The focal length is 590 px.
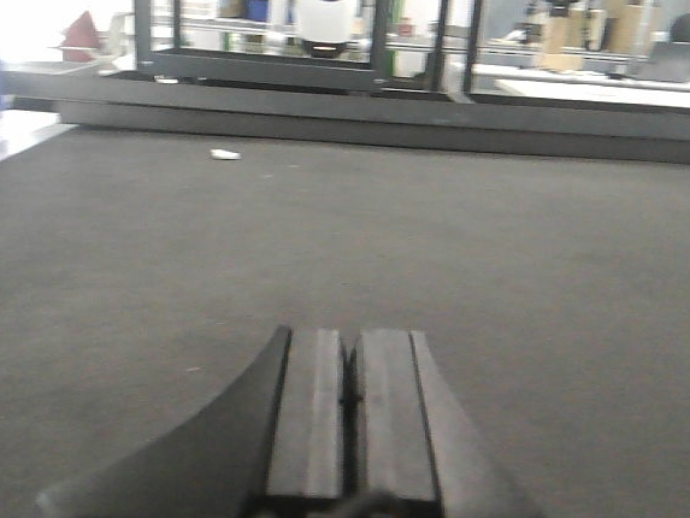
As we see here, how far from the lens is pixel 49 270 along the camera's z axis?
49.1 cm

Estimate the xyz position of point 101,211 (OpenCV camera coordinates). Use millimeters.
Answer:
(-258, -51, 629)

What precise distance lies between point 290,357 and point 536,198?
2.426 feet

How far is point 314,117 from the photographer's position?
98.6 cm

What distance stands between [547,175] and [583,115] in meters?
0.191

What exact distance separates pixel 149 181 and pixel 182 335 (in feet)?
1.250

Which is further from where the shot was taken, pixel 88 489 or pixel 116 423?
pixel 116 423

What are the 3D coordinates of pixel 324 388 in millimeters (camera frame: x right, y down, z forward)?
(-3, 21, 98)

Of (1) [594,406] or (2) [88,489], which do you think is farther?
(1) [594,406]

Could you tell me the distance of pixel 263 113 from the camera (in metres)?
0.982

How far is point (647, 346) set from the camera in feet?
1.467

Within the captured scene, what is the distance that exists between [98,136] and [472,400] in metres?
0.797

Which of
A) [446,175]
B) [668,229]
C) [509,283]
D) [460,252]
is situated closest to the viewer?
[509,283]

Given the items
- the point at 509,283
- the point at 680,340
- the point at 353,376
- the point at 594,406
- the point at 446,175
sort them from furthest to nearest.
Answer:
the point at 446,175 > the point at 509,283 > the point at 680,340 > the point at 594,406 > the point at 353,376

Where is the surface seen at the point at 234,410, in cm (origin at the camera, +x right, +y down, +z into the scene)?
(-1.6, 2.2, 8.9)

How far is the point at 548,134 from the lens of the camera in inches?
39.44

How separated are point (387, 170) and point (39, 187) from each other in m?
0.454

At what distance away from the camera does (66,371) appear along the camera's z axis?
363 mm

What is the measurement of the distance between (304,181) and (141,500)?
0.732 metres

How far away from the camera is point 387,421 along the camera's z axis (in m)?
0.091

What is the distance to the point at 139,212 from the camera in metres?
0.633

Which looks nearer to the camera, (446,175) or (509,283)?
(509,283)

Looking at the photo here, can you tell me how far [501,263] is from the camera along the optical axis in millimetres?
578
